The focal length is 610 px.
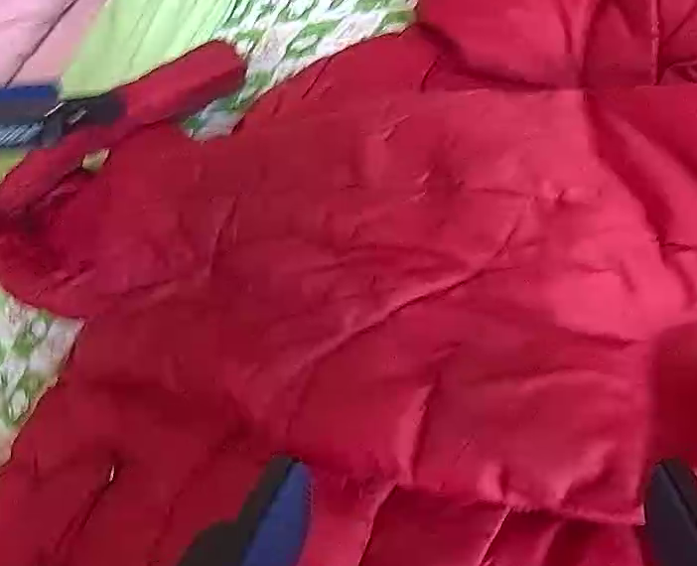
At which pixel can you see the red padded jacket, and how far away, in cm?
(561,241), 19.0 cm

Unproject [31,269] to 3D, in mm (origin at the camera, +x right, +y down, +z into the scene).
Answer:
(-197, -9, 341)

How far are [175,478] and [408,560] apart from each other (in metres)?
0.111

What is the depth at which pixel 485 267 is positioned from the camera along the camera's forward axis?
19.6 centimetres

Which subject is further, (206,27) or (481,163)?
(206,27)

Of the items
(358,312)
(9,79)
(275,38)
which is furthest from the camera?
(9,79)

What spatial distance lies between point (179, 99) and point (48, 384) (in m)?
0.210

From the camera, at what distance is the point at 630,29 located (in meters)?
0.260

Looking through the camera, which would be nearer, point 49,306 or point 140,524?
point 140,524

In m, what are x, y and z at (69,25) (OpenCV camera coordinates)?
(-0.394, -0.343, 0.718)

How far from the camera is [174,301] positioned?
0.270m

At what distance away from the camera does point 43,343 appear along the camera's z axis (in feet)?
1.342

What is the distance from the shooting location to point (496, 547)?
16.3 cm

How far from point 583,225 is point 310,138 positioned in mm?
122

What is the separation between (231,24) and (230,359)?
1.328 ft

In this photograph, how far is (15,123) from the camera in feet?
0.813

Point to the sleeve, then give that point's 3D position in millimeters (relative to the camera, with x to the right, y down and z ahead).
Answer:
[184,87], at (-117, -132, 397)

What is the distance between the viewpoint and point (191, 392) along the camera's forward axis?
0.249 meters

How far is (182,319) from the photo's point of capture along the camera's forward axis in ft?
0.849
